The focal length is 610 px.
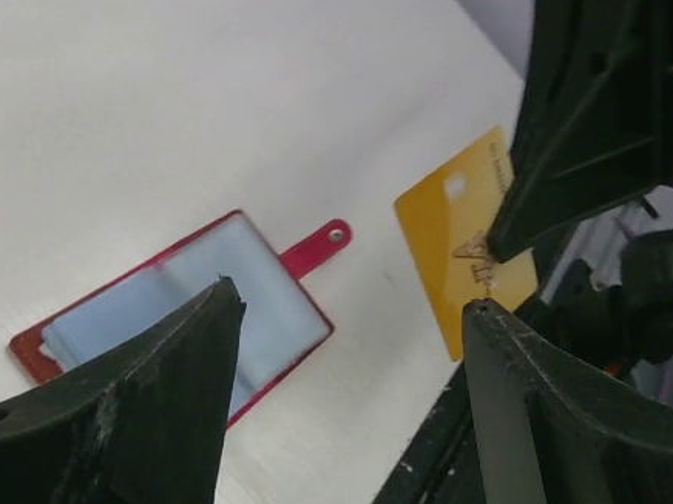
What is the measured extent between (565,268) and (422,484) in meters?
0.292

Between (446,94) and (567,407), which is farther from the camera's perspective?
(446,94)

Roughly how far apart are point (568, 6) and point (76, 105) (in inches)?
11.51

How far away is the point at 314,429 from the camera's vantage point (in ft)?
1.215

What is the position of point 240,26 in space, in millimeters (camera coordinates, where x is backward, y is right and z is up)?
(-484, -77, 180)

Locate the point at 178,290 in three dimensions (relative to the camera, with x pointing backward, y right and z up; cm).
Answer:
(-35.2, -9.0, -2.2)

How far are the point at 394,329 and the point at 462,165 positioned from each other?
0.790 feet

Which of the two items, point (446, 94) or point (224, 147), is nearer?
point (224, 147)

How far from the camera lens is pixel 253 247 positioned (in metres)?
0.384

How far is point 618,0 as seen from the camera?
202 mm

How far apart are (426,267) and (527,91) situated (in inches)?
3.32

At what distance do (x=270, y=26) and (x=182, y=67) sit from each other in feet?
0.342

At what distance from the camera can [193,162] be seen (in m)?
0.405

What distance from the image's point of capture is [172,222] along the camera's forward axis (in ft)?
1.241

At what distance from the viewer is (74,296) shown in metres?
0.329

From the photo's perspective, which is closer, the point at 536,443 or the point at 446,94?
the point at 536,443

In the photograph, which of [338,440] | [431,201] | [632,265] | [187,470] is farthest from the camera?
[632,265]

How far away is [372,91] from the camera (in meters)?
0.541

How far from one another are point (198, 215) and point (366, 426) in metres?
0.173

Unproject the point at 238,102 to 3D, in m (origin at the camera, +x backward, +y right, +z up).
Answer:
(-0.449, -0.072, 0.111)

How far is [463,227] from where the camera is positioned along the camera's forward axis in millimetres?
223

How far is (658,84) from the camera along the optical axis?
0.218 m

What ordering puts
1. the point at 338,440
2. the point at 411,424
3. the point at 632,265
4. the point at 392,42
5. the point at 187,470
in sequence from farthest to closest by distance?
the point at 392,42 > the point at 632,265 > the point at 411,424 > the point at 338,440 > the point at 187,470
